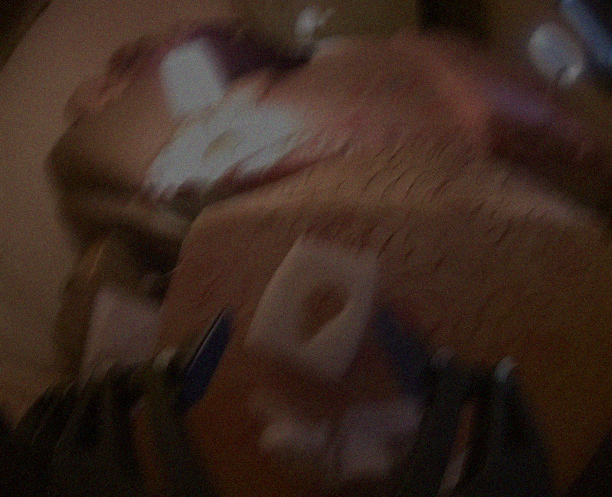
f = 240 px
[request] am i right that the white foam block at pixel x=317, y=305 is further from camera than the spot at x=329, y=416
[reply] yes
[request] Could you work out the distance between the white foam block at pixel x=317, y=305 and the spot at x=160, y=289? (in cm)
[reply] The straight-line distance between the white foam block at pixel x=317, y=305 and the spot at x=160, y=289 is 94.7 centimeters.
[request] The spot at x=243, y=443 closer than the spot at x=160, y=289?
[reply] yes
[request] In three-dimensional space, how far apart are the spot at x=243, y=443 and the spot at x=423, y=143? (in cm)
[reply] distance from the spot at x=243, y=443 to the spot at x=423, y=143 is roughly 62.5 centimeters
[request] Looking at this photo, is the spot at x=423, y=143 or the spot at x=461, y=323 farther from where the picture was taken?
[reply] Measured from the camera, the farther of the spot at x=423, y=143 and the spot at x=461, y=323 is the spot at x=423, y=143.
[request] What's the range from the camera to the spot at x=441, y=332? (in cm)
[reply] The camera depth at the spot at x=441, y=332 is 14.5 centimeters.
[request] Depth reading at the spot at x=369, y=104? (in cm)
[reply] Along the camera's viewing axis, the spot at x=369, y=104 is 61.4 centimeters out.
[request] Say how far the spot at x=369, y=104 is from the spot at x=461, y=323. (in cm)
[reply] The actual distance between the spot at x=369, y=104 and the spot at x=461, y=323 is close to 70.5 centimeters.
